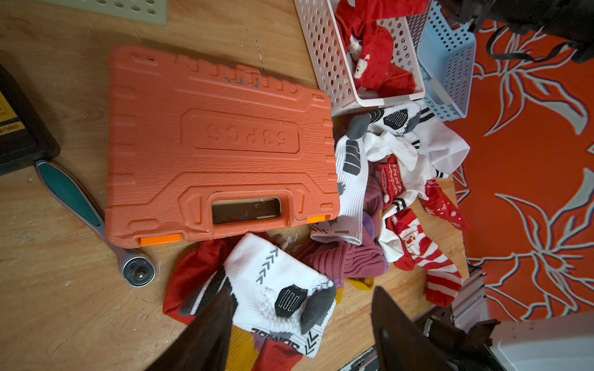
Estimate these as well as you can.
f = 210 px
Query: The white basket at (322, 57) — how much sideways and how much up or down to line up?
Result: 3.8 centimetres right, 10.2 centimetres up
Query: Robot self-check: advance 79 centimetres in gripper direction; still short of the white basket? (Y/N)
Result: N
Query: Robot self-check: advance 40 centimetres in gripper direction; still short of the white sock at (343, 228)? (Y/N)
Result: N
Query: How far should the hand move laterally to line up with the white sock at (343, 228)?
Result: 6.9 centimetres right
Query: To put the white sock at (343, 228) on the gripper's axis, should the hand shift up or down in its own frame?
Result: down
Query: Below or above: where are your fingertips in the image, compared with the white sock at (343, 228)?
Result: below
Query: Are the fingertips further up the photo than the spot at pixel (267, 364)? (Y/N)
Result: Y
